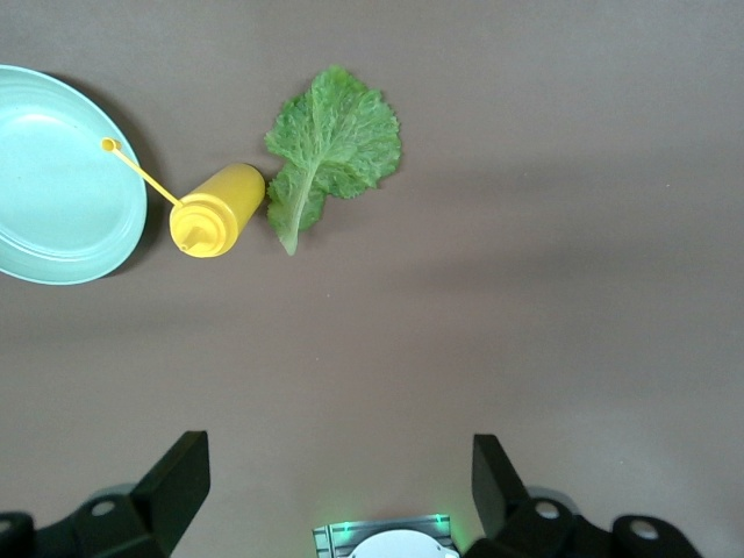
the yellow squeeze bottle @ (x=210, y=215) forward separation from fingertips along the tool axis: 0.155 meters
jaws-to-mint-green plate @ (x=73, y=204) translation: left: 0.282 meters / up: 0.103 meters / forward: 0.290 meters
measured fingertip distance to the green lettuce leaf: 0.318 meters
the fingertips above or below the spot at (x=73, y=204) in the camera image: below
